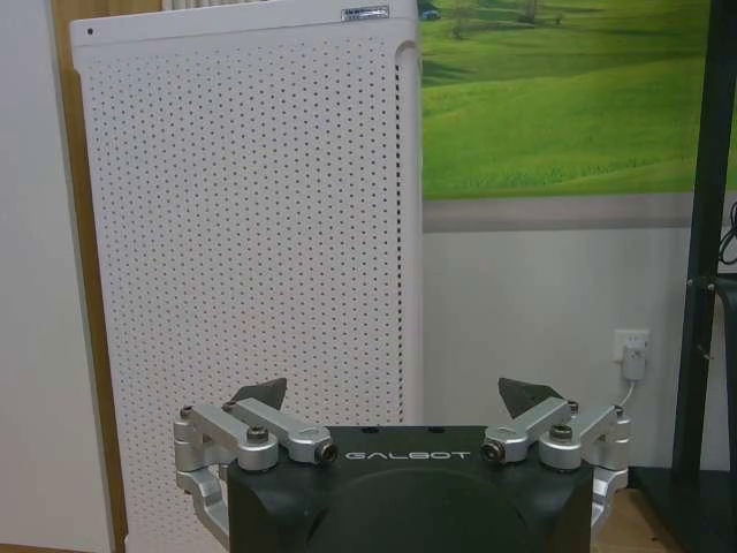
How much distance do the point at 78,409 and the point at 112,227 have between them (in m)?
0.362

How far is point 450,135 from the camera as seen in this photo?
113.6 centimetres

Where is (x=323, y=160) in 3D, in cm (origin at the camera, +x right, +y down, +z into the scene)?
(-7.0, -18.3, 68.1)

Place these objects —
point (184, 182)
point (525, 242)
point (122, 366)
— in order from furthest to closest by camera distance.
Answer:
point (525, 242), point (122, 366), point (184, 182)

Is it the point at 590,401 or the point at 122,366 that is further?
the point at 590,401

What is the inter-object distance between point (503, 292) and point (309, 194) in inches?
26.35

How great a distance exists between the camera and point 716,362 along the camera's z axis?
1.109 m

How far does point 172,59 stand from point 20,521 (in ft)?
3.090

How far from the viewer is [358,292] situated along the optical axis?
2.305 feet

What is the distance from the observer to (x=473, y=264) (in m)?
1.175

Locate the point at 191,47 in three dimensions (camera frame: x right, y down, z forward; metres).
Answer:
(-0.271, -0.358, 0.685)

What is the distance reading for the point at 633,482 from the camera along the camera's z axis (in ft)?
3.759

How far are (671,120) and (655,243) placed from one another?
287mm

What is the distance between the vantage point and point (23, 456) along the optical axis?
886 mm

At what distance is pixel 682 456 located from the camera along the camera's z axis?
3.399ft

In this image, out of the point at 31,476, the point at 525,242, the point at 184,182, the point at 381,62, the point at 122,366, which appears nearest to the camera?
the point at 381,62

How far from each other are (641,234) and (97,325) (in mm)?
1210

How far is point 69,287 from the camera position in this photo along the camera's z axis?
0.809 meters

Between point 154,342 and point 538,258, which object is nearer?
point 154,342

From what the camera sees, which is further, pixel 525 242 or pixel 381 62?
pixel 525 242

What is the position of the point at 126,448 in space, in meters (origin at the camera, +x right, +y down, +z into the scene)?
(-0.441, 0.299, 0.817)

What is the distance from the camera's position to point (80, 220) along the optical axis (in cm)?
80.3

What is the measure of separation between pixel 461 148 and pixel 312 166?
1.883 ft
